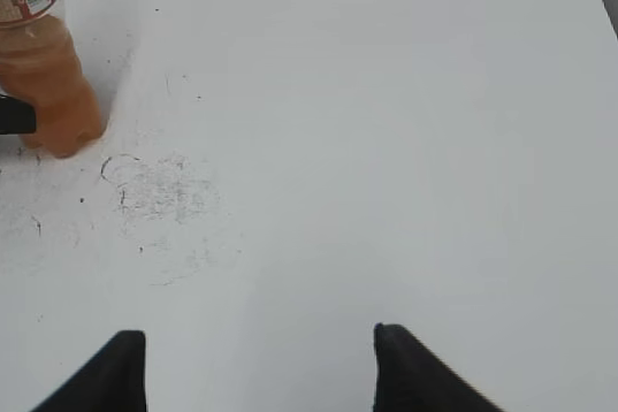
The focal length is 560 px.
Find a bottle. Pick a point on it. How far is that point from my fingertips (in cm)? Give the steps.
Where the fingertips would meet: pixel (262, 373), depth: about 12.1 cm
Bottle: pixel (42, 79), depth: about 35.3 cm
Ahead = object depth - fingertip depth = 35.3 - 12.1 = 23.2 cm
Right of the fingertips: about -13.9 cm
Down from the fingertips: about -13.4 cm
Total distance = sqrt(ahead^2 + right^2 + down^2) = sqrt(23.2^2 + (-13.9)^2 + (-13.4)^2) = 30.2 cm
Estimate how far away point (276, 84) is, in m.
0.47
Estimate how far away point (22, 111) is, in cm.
36.7
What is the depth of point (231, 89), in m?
0.47
